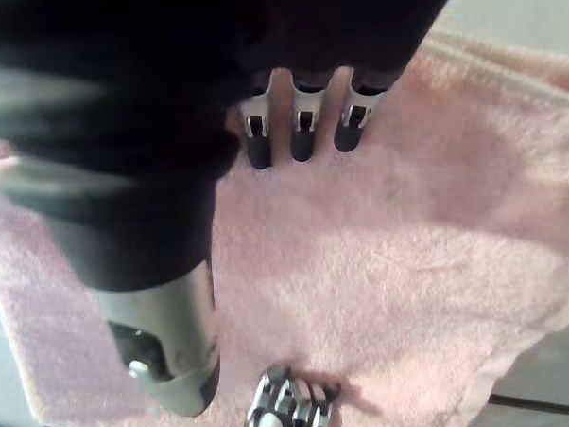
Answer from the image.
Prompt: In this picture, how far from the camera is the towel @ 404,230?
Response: 6.9in.

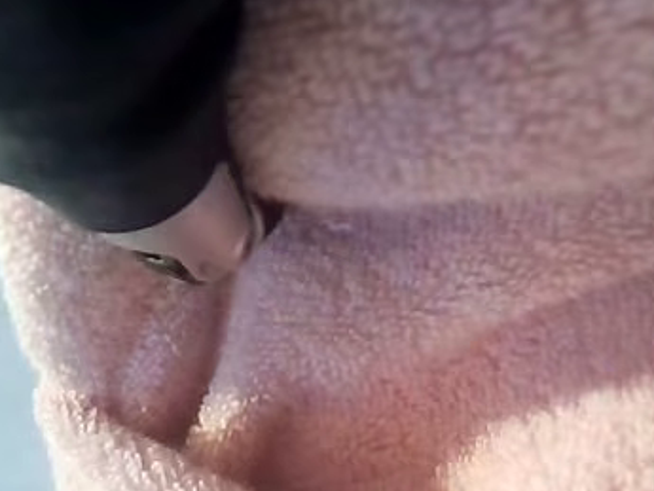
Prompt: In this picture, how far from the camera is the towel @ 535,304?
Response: 3.6in.

